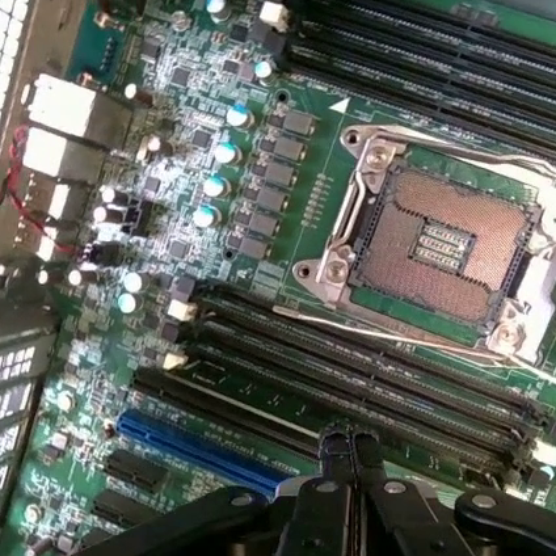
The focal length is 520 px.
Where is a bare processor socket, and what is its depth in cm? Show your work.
Pixel: (442, 240)
Edge pixels: (365, 218), (516, 270)
Apparent size = sqrt((516 - 365)**2 + (270 - 218)**2) = 160 px
Physical size ~ 6.1 cm
Distance from the camera = focal length * physical size / apparent size = 520 * 6.1 / 160 = 19.8 cm
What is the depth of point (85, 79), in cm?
20.8
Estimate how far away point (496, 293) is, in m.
0.197
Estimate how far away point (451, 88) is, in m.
0.192
